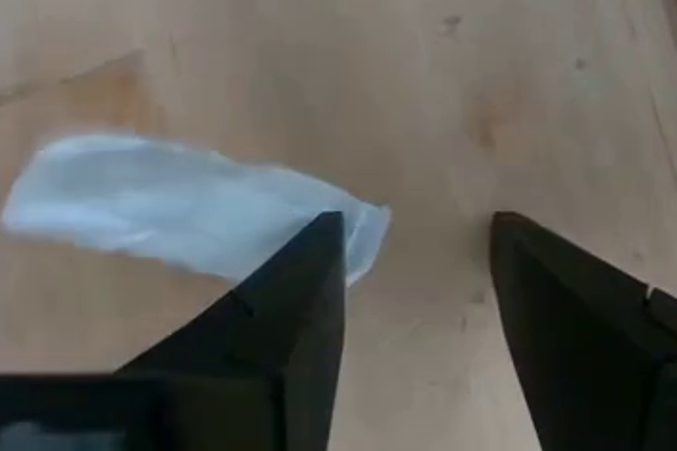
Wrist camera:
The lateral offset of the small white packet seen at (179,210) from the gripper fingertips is 5 cm to the left.
